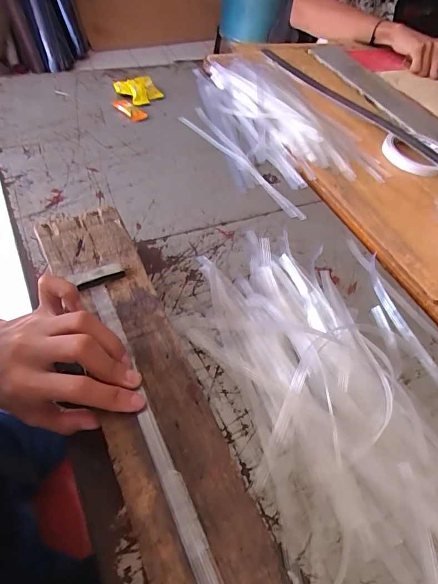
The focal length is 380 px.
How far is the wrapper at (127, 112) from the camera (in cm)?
54.4
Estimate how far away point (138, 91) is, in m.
0.573
